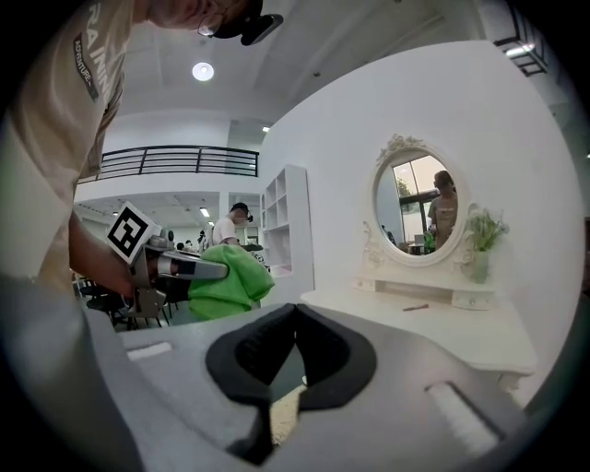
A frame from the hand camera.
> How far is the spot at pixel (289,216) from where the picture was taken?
Roughly 1.42 m.
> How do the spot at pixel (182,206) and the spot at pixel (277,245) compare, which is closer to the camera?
The spot at pixel (277,245) is closest.
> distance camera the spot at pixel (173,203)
Somewhere near 3.17 m.
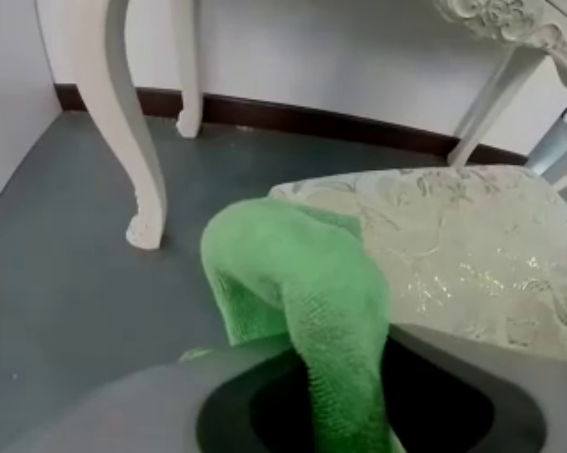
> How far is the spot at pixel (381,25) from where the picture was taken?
Roughly 0.57 m.
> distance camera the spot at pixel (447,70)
Somewhere near 0.64 m.
